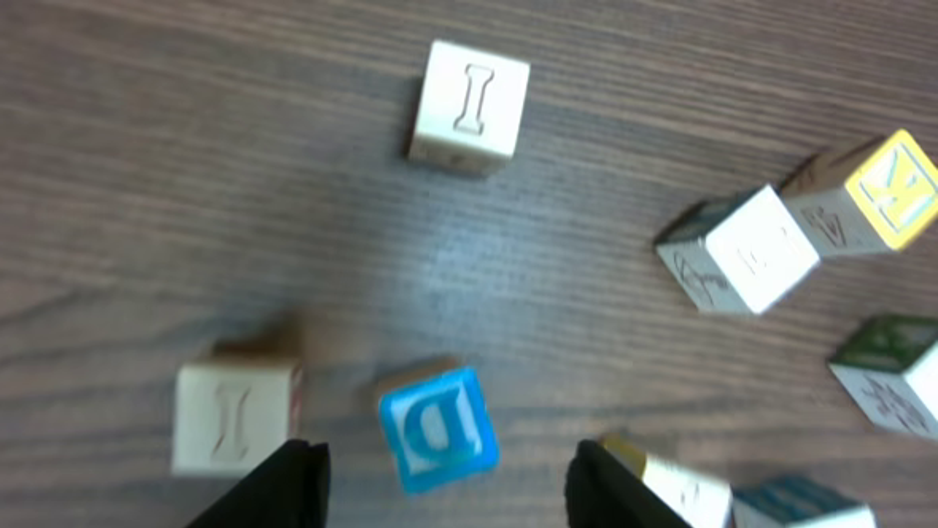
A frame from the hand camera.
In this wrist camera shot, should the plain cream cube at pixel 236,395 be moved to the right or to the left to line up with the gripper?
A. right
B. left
A.

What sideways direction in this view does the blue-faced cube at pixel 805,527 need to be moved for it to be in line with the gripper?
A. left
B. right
A.

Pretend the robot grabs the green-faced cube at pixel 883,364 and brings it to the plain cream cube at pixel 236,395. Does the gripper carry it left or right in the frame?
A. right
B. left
B.

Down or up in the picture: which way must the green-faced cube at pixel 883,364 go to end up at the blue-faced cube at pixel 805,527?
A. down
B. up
A.

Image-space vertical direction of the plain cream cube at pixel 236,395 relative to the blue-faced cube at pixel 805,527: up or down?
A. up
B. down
A.

